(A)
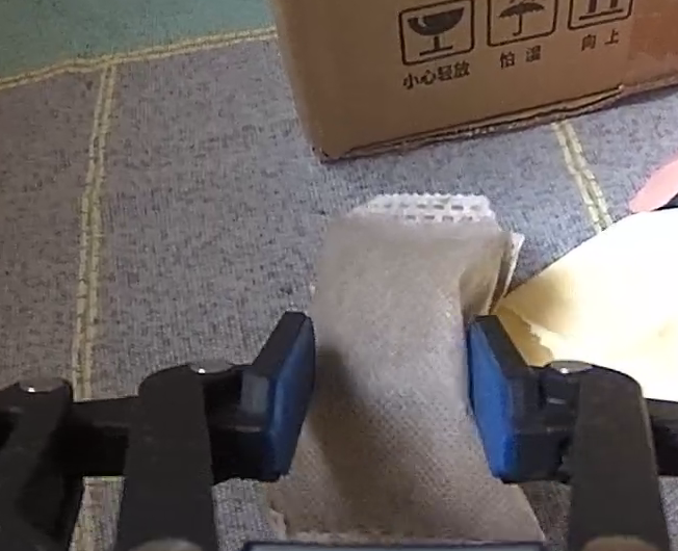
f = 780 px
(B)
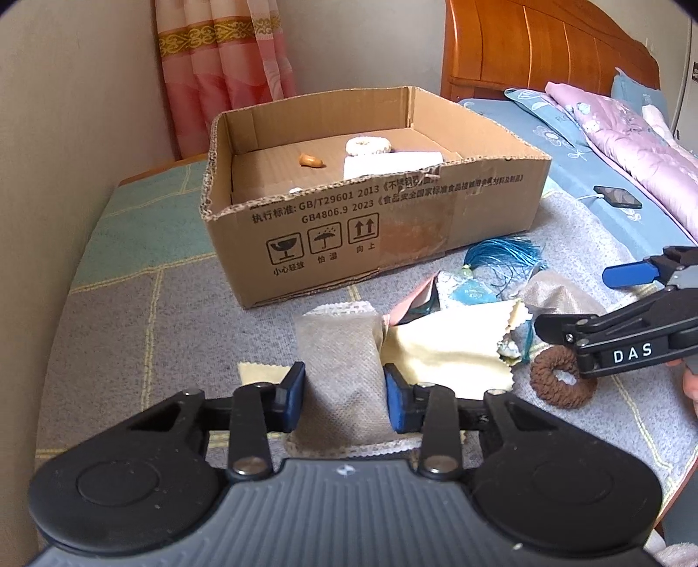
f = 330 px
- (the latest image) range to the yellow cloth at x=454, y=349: 15.5cm
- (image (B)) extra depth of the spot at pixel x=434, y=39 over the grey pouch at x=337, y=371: 83.2cm
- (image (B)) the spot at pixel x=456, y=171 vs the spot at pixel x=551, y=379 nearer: the spot at pixel x=551, y=379
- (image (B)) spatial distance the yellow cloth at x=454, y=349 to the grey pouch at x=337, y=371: 6.4cm
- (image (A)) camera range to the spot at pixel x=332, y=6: 18.2cm
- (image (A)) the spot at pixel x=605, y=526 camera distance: 6.8cm
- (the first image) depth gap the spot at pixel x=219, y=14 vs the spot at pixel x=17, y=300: 6.2cm
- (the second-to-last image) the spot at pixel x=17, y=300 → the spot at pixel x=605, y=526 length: 19.3cm
